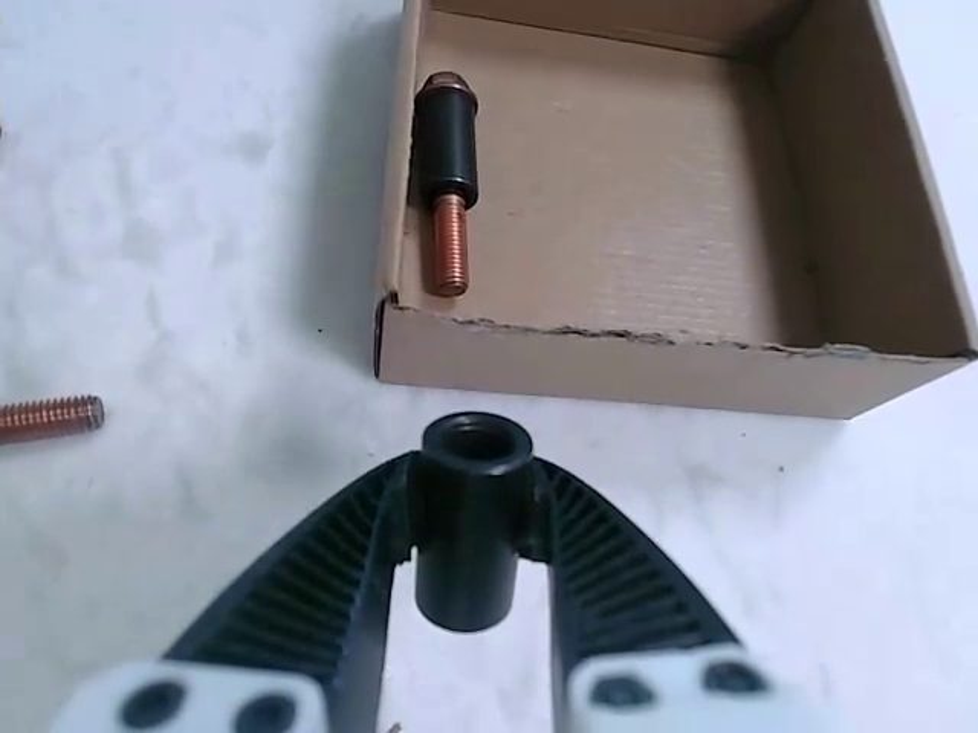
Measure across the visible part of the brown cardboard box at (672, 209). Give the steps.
Real span ≈ 15.1 cm
Edge pixels: (384, 209), (942, 209)
Apparent span = 942 − 384 = 558 px
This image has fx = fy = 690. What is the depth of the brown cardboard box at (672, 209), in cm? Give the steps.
Depth = focal length × real span / apparent span = 690 × 15.1 / 558 = 18.7 cm
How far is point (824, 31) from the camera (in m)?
0.24
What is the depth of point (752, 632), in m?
0.19
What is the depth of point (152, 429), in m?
0.18
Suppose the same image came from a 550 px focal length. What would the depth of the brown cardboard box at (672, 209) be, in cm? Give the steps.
Depth = focal length × real span / apparent span = 550 × 15.1 / 558 = 14.9 cm
